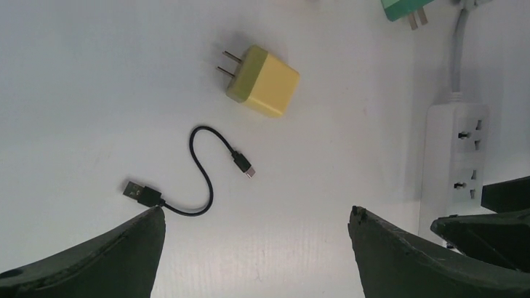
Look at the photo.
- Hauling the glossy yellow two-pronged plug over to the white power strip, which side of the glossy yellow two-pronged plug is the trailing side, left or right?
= left
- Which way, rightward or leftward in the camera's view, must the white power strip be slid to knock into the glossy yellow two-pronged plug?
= leftward
